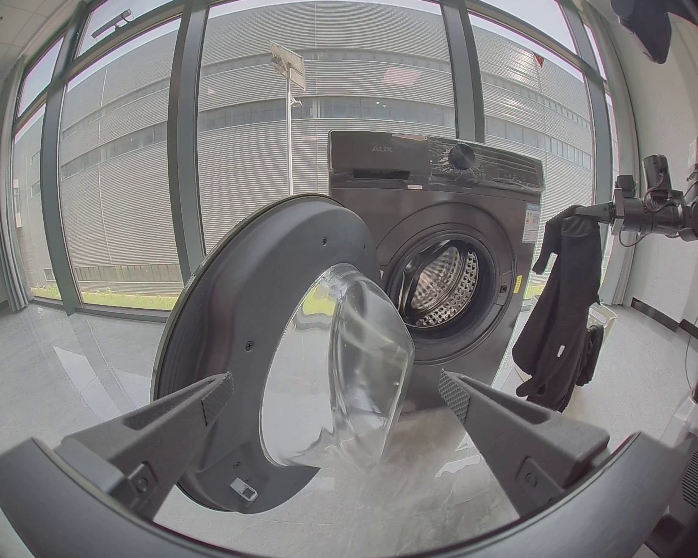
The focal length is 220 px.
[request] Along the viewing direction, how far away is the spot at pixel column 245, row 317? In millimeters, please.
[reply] about 146 millimetres
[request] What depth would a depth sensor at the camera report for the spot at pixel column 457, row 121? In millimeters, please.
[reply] about 963 millimetres
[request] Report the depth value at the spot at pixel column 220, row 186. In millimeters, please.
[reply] about 989 millimetres
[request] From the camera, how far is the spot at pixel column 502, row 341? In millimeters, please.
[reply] about 639 millimetres
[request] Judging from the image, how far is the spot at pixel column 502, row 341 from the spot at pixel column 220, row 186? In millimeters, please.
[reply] about 1416 millimetres
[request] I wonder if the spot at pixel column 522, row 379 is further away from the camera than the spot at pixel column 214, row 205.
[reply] no
